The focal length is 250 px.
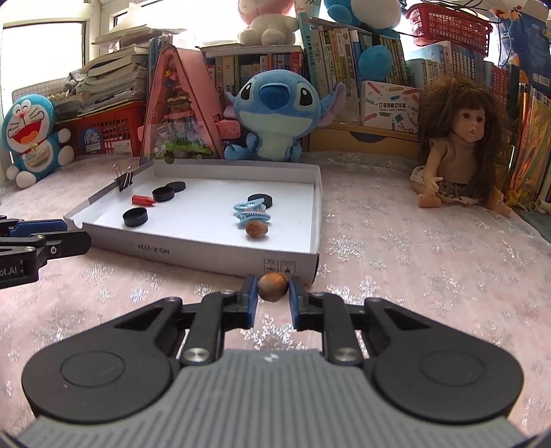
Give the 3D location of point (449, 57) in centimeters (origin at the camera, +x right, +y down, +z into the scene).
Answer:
(37.9, -34.5, 36.6)

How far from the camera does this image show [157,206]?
1.106 feet

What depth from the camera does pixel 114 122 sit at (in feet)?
1.705

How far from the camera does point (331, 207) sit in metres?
0.346

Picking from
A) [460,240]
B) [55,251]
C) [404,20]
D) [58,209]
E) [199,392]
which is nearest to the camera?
[199,392]

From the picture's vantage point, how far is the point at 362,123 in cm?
48.0

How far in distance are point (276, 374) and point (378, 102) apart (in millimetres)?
521

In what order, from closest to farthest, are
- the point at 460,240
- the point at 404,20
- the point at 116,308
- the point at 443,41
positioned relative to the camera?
the point at 116,308
the point at 460,240
the point at 443,41
the point at 404,20

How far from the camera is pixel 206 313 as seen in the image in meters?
0.079

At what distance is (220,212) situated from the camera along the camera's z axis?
0.326 m

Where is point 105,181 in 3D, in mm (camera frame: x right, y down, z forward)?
(-335, -76, 432)

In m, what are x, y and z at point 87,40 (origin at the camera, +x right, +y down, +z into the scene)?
(-0.668, -0.646, 0.570)

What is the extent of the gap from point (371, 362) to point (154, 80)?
1.595ft

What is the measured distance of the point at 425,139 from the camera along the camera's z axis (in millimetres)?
393

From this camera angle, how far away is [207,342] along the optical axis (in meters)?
0.061

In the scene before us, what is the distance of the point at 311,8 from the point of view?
0.427 metres

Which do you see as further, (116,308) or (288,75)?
(288,75)

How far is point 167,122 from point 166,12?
39.5cm

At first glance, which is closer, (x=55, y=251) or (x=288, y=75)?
(x=55, y=251)

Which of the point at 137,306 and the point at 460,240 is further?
the point at 460,240

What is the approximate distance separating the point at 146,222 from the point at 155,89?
0.255 meters

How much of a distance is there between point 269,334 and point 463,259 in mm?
241

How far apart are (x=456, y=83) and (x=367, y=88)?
0.606ft
